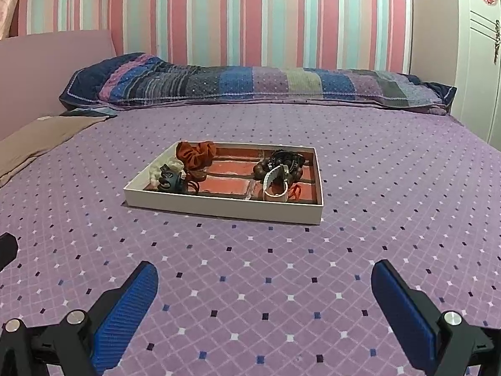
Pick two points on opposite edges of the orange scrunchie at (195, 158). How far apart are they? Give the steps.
Actual size ~ 8.4 cm
Edge pixels: (176, 156), (215, 155)
Apparent size = sqrt((215 - 176)**2 + (156 - 155)**2) = 39 px
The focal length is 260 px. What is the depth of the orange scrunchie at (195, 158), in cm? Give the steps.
Depth = focal length * actual size / apparent size = 260 * 8.4 / 39 = 56.0 cm
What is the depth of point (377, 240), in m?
0.341
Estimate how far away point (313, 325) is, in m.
0.230
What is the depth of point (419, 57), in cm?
140.0
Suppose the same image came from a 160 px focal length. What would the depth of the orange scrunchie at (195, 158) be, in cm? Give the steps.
Depth = focal length * actual size / apparent size = 160 * 8.4 / 39 = 34.5 cm
